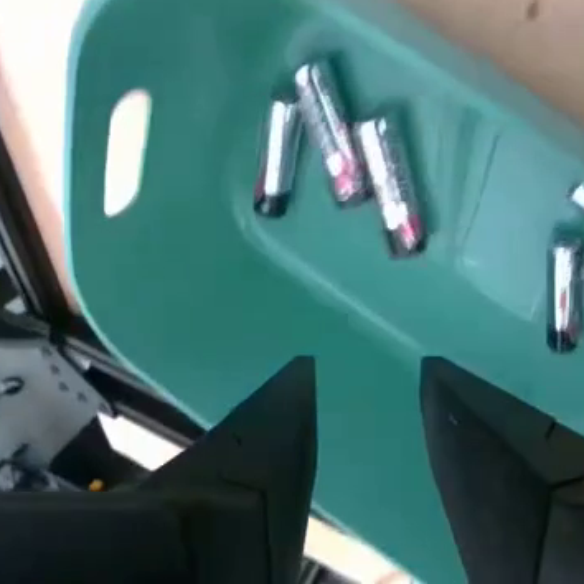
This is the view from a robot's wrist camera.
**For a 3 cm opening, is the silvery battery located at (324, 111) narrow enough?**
yes

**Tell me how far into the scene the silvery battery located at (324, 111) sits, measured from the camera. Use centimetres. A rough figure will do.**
About 18 cm from the camera.

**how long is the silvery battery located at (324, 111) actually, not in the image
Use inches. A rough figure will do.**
I'd say 2 in.

